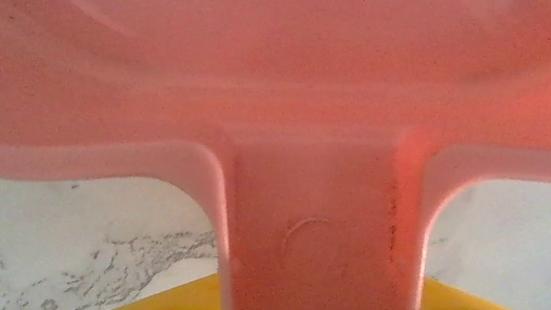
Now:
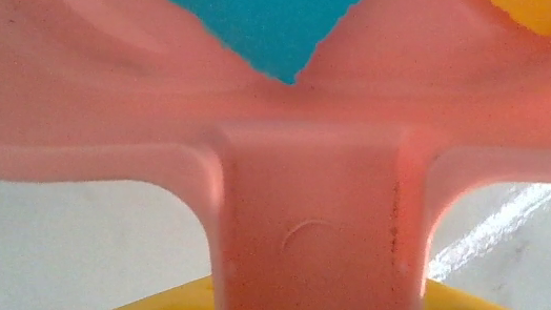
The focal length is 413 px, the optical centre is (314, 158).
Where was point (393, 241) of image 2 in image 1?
moved
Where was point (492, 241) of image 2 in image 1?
hidden
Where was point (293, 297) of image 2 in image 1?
moved
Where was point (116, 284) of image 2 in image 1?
out of view
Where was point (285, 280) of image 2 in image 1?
moved
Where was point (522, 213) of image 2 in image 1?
hidden
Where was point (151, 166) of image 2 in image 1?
moved
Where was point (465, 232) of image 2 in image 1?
hidden
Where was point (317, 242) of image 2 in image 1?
moved
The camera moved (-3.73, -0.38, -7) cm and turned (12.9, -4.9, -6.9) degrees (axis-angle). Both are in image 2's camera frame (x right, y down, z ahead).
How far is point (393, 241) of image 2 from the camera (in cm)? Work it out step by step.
Same point in image 1: it moved, so can't triangulate
Depth by eye ≈ 5.3 cm
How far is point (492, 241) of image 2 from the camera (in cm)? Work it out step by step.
Same point in image 1: hidden, so can't triangulate
Depth by eye ≈ 16.1 cm
